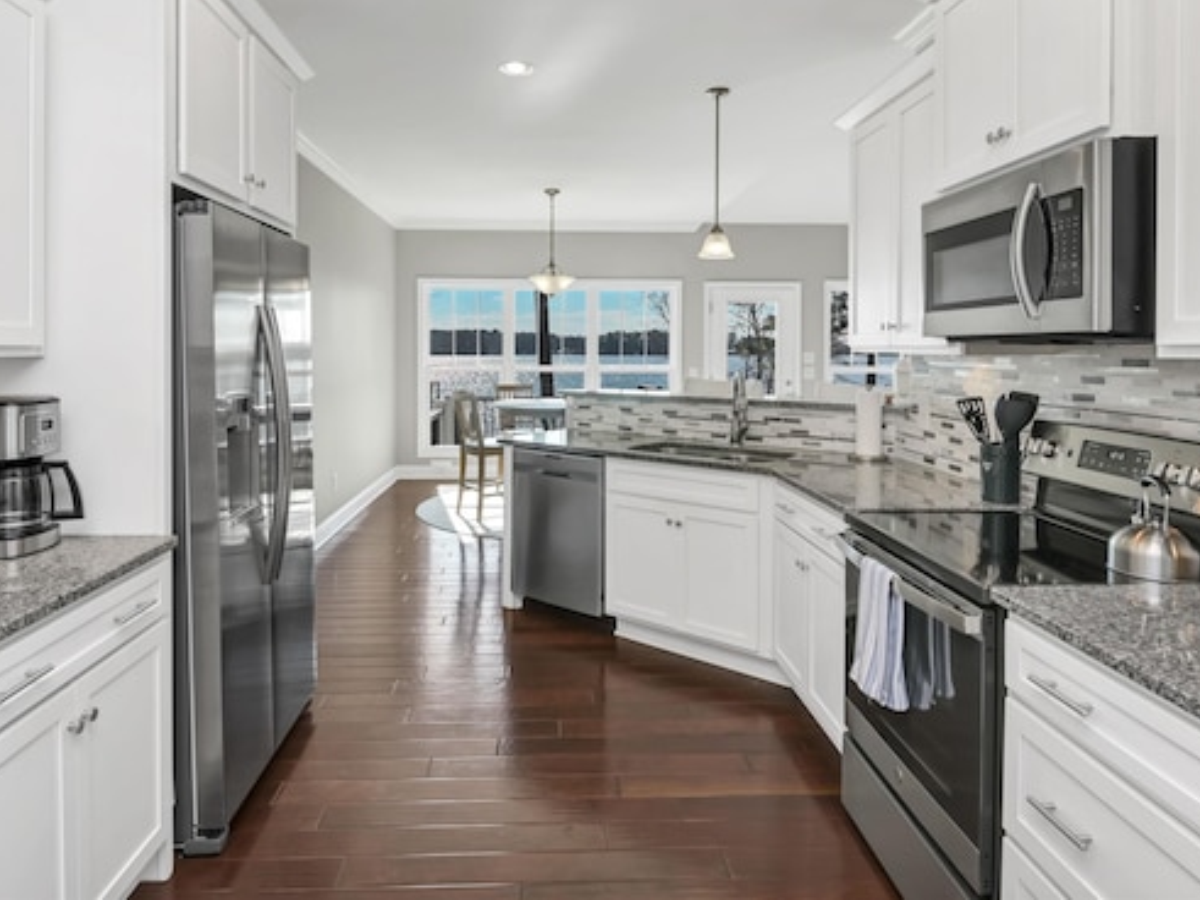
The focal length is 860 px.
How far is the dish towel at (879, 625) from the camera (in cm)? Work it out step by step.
Edges: (874, 558), (880, 705)
True size: about 35.6 cm
Apparent size = sqrt((880 - 874)^2 + (705 - 558)^2) = 147 px
Depth = focal length * true size / apparent size = 860 * 35.6 / 147 = 208.3 cm
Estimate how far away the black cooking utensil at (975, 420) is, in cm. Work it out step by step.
Edges: (970, 396), (979, 443)
True size: about 14.9 cm
Apparent size = sqrt((979 - 970)^2 + (443 - 396)^2) = 48 px
Depth = focal length * true size / apparent size = 860 * 14.9 / 48 = 267.0 cm
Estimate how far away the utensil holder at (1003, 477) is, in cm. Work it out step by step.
Edges: (1000, 442), (1000, 505)
True size: about 18.5 cm
Apparent size = 505 - 442 = 63 px
Depth = focal length * true size / apparent size = 860 * 18.5 / 63 = 252.5 cm
